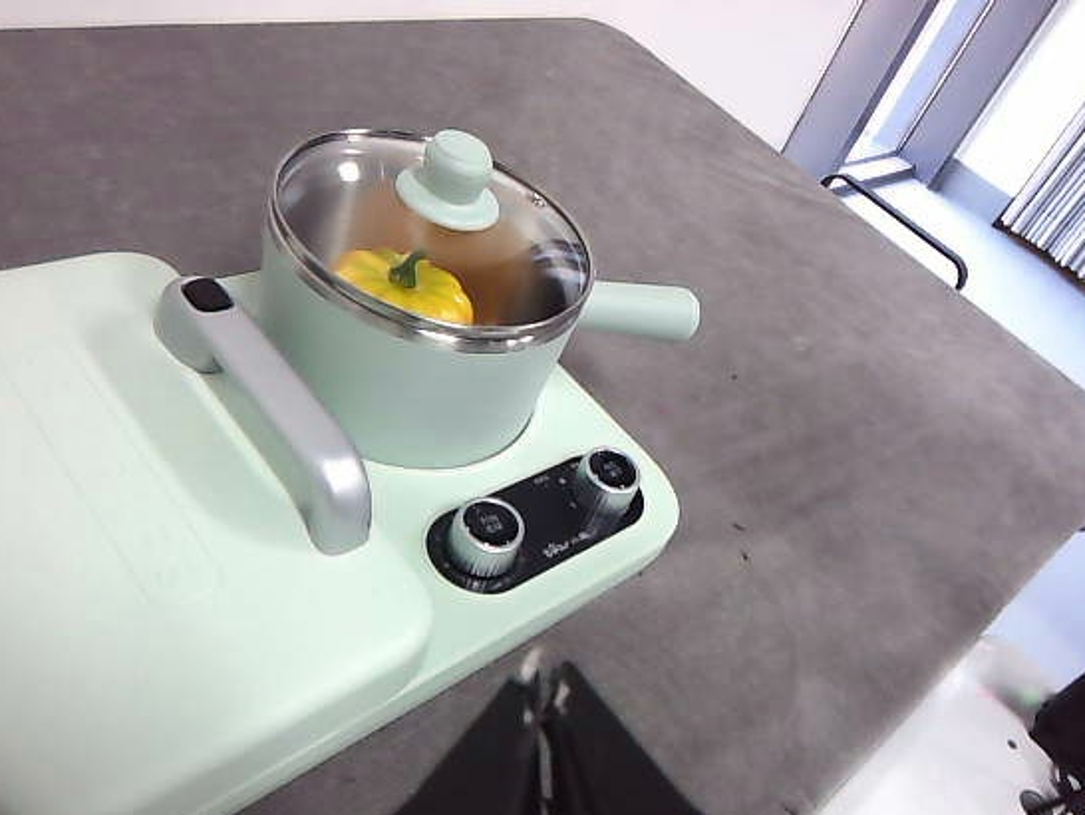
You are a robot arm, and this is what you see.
After turning this image 90 degrees to the left, is the silver handle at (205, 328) in the top or bottom half? -> bottom
Shifting my gaze from the mint-green knob to the silver handle in this shot, do my eyes move left or right? -> left
If a gripper carried one of them right in front of its camera, which would leave more of the scene visible, the mint-green knob or the lid? -> the mint-green knob
